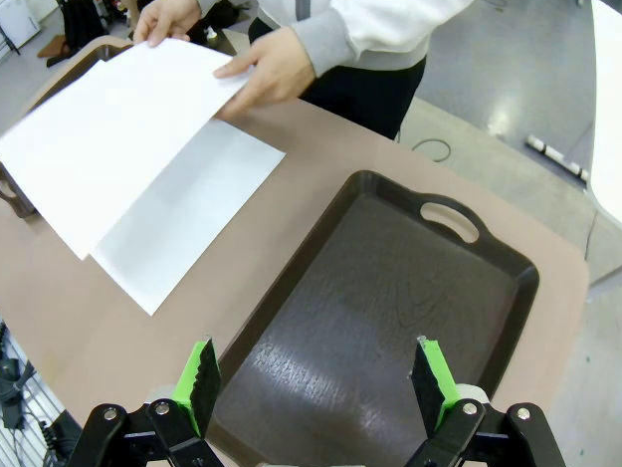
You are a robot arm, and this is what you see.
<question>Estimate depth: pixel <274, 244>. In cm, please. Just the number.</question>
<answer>47</answer>
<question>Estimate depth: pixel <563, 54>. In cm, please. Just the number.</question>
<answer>197</answer>
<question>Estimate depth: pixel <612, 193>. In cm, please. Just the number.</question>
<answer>49</answer>
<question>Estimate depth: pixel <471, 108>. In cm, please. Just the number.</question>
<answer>173</answer>
